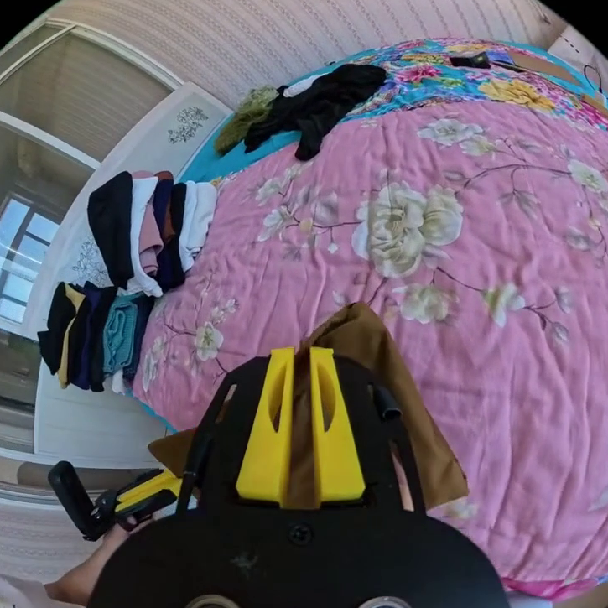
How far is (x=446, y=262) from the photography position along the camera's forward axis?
0.850ft

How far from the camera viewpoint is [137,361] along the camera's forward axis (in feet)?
1.971

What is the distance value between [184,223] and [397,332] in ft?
2.049

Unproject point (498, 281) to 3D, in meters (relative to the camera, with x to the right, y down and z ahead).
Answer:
(0.219, -0.036, 0.215)

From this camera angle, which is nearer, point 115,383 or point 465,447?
point 465,447

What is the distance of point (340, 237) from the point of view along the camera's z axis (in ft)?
1.244

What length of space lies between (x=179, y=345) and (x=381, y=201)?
50.4 cm

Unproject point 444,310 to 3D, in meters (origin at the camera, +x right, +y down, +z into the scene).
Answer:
(0.157, 0.002, 0.238)

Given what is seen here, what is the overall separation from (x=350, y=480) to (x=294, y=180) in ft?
1.860

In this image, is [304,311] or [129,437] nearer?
[304,311]

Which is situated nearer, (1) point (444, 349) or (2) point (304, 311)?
(1) point (444, 349)

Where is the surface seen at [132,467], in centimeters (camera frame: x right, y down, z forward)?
(-112.7, 99.0, 101.1)

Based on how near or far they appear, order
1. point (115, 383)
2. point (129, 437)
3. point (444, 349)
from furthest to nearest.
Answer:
point (129, 437), point (115, 383), point (444, 349)

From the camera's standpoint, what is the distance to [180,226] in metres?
0.600

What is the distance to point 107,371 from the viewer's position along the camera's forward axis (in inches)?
21.77

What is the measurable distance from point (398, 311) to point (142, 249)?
569 mm

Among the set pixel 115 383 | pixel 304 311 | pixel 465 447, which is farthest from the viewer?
pixel 115 383

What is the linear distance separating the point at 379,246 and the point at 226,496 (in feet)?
1.124

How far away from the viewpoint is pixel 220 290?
0.480m

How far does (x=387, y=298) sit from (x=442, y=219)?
13.9 cm

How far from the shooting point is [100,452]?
872mm

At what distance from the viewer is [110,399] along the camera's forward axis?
3.283 ft

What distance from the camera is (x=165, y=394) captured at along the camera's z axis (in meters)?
0.466
